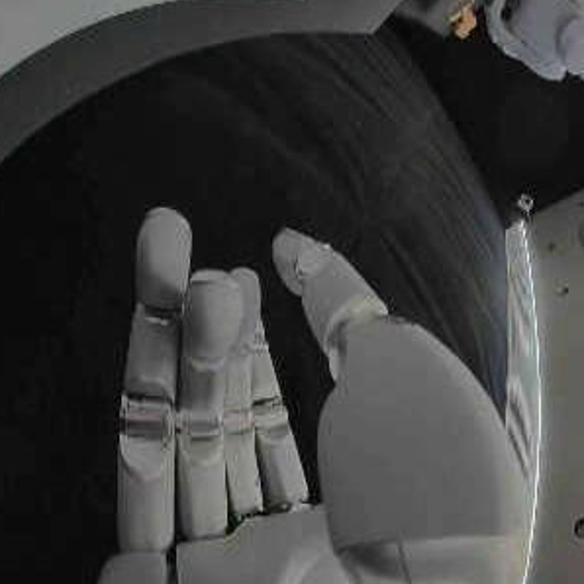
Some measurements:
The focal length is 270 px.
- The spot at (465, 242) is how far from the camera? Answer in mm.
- around 1473 mm
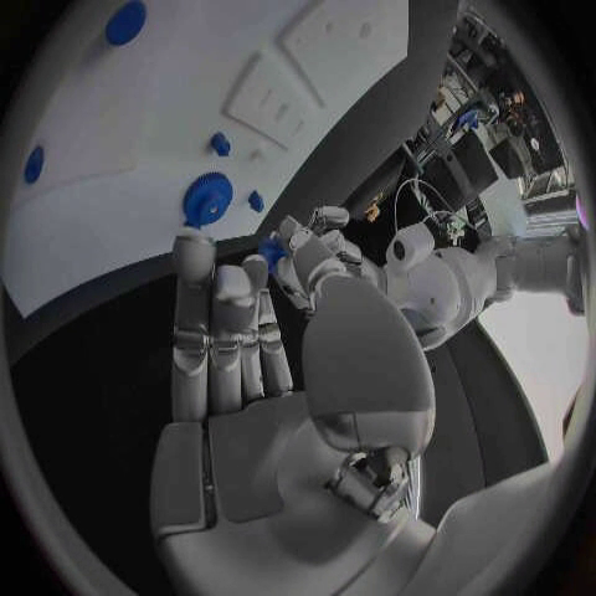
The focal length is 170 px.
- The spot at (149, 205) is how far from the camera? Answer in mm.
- around 117 mm
